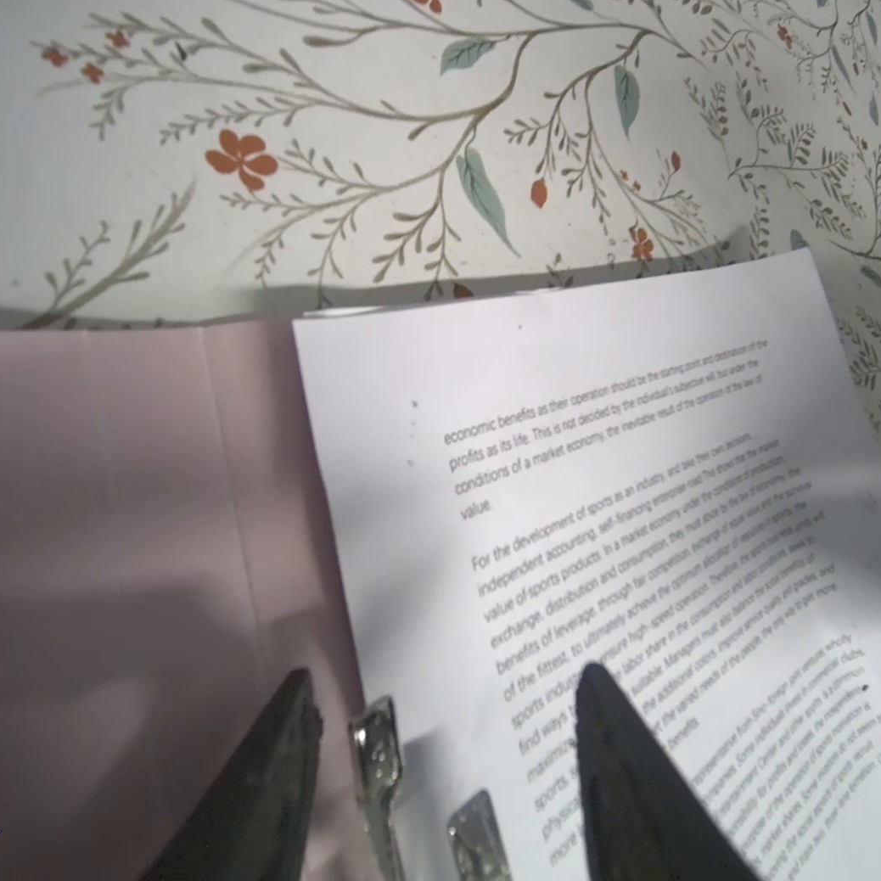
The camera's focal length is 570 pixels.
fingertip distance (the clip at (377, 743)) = 24 mm
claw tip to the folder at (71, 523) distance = 68 mm
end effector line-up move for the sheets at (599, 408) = right by 46 mm, up by 6 mm
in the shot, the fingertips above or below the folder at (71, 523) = below
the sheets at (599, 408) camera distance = 164 mm
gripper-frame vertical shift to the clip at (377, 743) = down by 20 mm
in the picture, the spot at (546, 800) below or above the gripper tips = below
